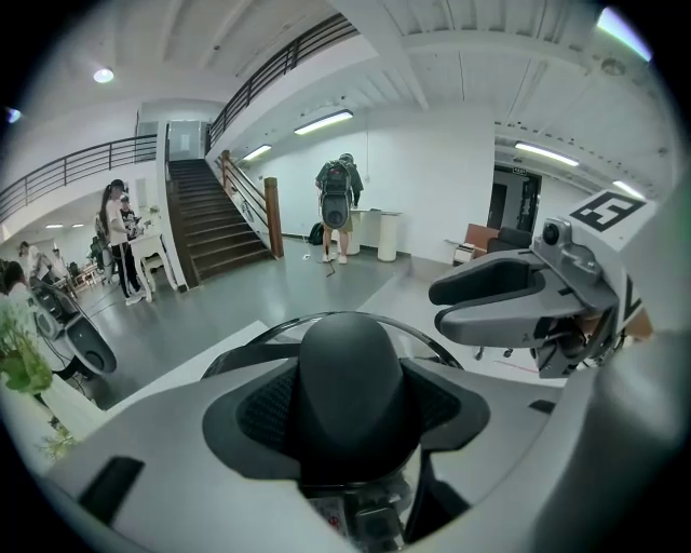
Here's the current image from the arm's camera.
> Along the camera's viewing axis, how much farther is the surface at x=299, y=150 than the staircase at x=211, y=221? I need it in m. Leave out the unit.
0.7
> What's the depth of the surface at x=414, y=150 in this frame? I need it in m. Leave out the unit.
2.0
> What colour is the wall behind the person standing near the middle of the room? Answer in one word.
White
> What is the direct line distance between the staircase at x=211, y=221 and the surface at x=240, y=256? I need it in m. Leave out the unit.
1.0
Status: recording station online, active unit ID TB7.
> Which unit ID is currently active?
The active unit ID is TB7.
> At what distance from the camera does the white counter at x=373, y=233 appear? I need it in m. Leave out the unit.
2.8
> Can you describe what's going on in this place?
This is a bright indoor hall with white walls, a grey floor and a railed upper level. Several people are standing at tables and counters, some with bulky equipment on their backs. Part of a grey and black device with a gripper fills the foreground.
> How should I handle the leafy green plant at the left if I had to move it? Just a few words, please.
Gently, without crushing the leaves.
